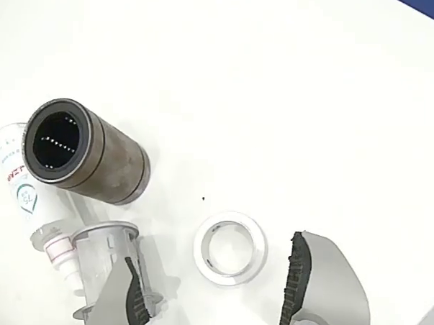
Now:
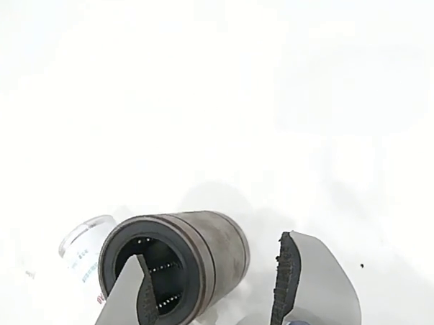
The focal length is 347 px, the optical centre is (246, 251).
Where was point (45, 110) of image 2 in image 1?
[20, 52]
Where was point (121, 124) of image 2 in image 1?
[69, 71]
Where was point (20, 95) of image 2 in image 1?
[6, 39]
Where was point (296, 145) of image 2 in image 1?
[181, 104]
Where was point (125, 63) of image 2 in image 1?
[84, 31]
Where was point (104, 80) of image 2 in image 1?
[67, 39]
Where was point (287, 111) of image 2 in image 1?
[180, 80]
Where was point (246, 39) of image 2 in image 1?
[166, 30]
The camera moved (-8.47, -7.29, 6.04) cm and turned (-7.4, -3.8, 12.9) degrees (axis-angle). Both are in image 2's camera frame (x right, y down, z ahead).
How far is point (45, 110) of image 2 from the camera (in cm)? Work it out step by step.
Match in image 1: (20, 52)
Lens distortion: too large to triangulate
Estimated depth ≈ 22.9 cm
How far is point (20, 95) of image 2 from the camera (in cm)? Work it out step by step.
Match in image 1: (6, 39)
Lens distortion: too large to triangulate
Estimated depth ≈ 23.3 cm
